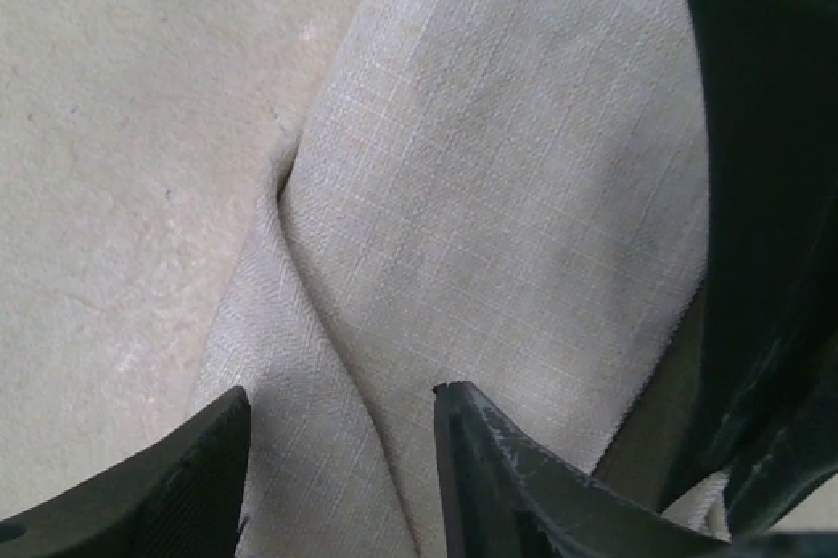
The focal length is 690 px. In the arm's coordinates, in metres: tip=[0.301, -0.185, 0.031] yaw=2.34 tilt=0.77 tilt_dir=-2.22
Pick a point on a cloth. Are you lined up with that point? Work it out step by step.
Cloth: at (476, 250)
Spot straight below the gripper: (354, 395)
Gap right in the picture ≈ 0.025 m
Gap up in the picture ≈ 0.032 m
Picture right, in the arm's axes = (cos(yaw), sin(yaw)) = (cos(2.34), sin(2.34)) = (-0.696, 0.718)
Picture up, in the arm's axes = (-sin(yaw), cos(yaw)) = (-0.718, -0.696)
Move = gap right × picture right + gap up × picture up = 0.025 × (-0.696, 0.718) + 0.032 × (-0.718, -0.696) = (-0.040, -0.004) m
Goal = tip + move = (0.301, -0.185) + (-0.040, -0.004) = (0.261, -0.189) m
Length of the move = √((-0.040)² + (-0.004)²) = 0.040 m
Lined up (within 0.02 m)? 0.040 ≥ 0.02, so no
